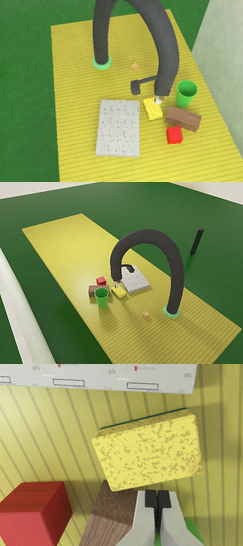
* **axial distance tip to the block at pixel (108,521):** 1.8 cm
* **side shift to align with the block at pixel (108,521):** Left 3.9 cm
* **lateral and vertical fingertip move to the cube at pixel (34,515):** Left 10.6 cm and down 3.7 cm
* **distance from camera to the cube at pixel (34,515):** 15.7 cm
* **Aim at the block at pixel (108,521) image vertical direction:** Down
